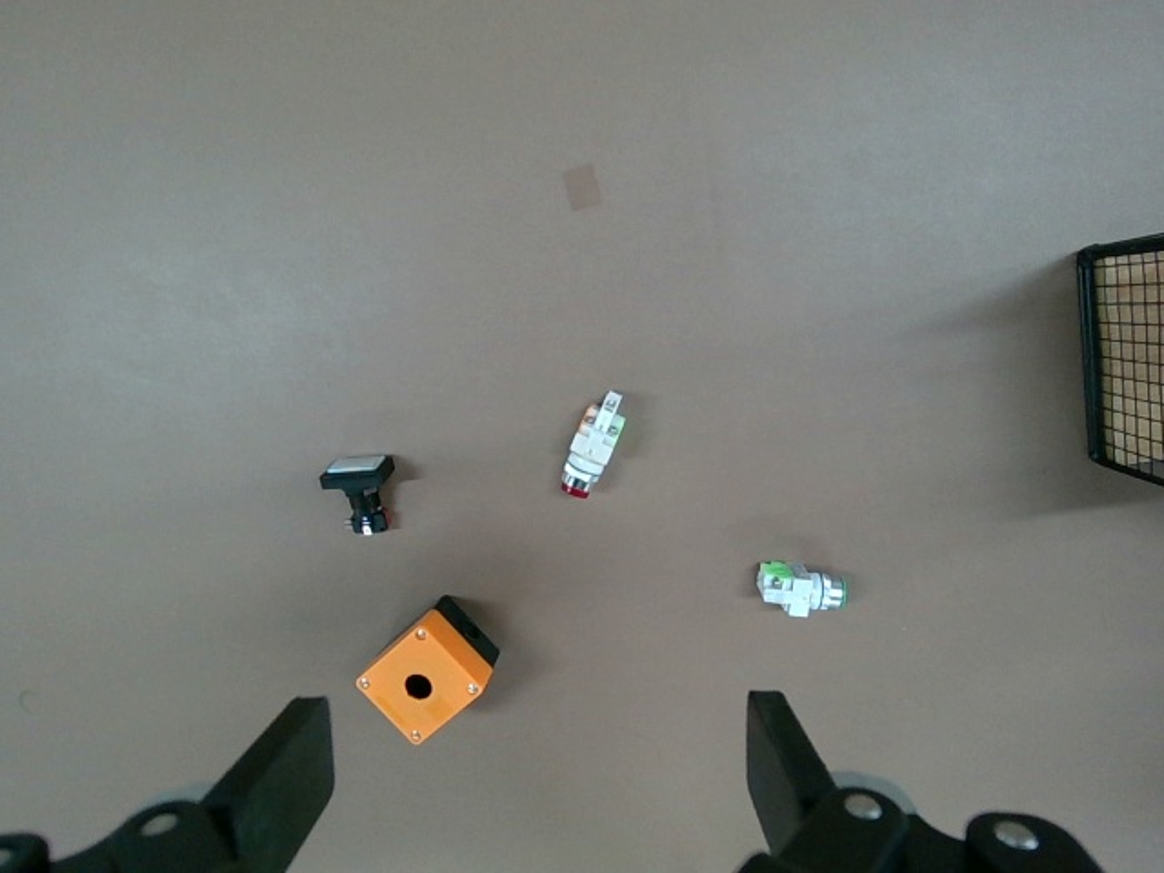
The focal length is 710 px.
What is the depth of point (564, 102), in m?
0.51
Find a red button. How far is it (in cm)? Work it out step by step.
Position in the image: (590, 444)
Opposite edges: (571, 494), (616, 392)
Apparent size = √((616 - 571)² + (494 - 392)²) = 111 px
Actual size ≈ 8.4 cm
Distance from the camera = focal length · actual size / apparent size = 710 · 8.4 / 111 = 53.7 cm
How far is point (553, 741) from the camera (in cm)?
61.4
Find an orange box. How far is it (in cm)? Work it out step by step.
Position in the image: (424, 666)
Opposite edges: (385, 716), (479, 630)
Apparent size = √((479 - 385)² + (716 - 630)²) = 127 px
Actual size ≈ 9.7 cm
Distance from the camera = focal length · actual size / apparent size = 710 · 9.7 / 127 = 54.2 cm
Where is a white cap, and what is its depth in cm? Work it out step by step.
Position in the image: (362, 493)
Opposite edges: (357, 457), (357, 533)
Apparent size = 533 - 457 = 76 px
Actual size ≈ 6.3 cm
Distance from the camera = focal length · actual size / apparent size = 710 · 6.3 / 76 = 58.9 cm
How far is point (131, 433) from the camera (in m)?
0.60
